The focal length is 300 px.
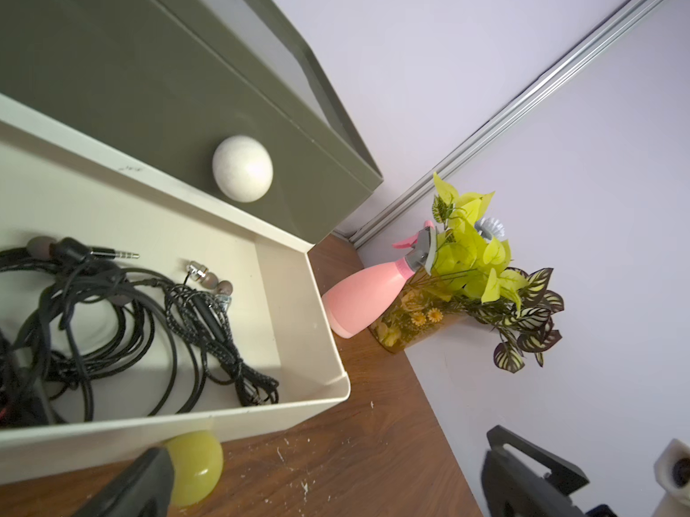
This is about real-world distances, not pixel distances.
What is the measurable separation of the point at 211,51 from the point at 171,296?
138 millimetres

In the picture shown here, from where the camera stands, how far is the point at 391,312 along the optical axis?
0.570 meters

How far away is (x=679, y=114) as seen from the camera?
0.537m

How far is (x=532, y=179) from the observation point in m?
0.630

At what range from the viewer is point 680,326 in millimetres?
474

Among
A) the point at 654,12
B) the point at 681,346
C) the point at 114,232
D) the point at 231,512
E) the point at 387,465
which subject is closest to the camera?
the point at 114,232

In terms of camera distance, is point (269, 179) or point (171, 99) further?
point (269, 179)

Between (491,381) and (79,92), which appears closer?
(79,92)

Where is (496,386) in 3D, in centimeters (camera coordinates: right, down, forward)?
(29.2, 23.3, 57.5)

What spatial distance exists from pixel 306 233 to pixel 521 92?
0.652 meters

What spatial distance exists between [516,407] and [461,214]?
35.4 cm

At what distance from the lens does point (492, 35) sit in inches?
20.83

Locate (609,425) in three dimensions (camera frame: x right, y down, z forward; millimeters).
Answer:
(429, 254, 483)

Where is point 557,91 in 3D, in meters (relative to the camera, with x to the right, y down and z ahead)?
(0.419, -0.308, 0.643)

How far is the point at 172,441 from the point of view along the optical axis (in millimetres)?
129

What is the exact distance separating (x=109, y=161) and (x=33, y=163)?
8.0 centimetres

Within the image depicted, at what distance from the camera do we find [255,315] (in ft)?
0.793

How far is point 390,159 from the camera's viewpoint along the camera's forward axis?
0.653 meters

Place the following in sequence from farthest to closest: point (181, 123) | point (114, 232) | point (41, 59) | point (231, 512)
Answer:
1. point (231, 512)
2. point (114, 232)
3. point (181, 123)
4. point (41, 59)

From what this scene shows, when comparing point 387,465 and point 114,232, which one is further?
point 387,465

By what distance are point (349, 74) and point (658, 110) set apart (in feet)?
1.746

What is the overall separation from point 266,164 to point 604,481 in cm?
67.0

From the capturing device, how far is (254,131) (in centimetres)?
15.1
